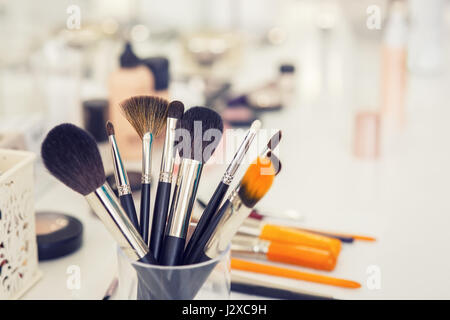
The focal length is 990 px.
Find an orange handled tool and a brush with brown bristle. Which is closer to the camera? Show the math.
Orange handled tool: at (291, 274), depth: about 87.3 cm
Brush with brown bristle: at (148, 131), depth: about 73.8 cm
Depths: 73.8 < 87.3
Answer: brush with brown bristle
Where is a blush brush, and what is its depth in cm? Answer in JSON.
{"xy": [164, 177], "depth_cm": 72.1}
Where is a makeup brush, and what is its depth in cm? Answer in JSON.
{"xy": [188, 175], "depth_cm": 71.5}
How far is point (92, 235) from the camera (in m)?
0.96
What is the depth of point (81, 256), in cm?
91.8
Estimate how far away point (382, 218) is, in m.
1.00
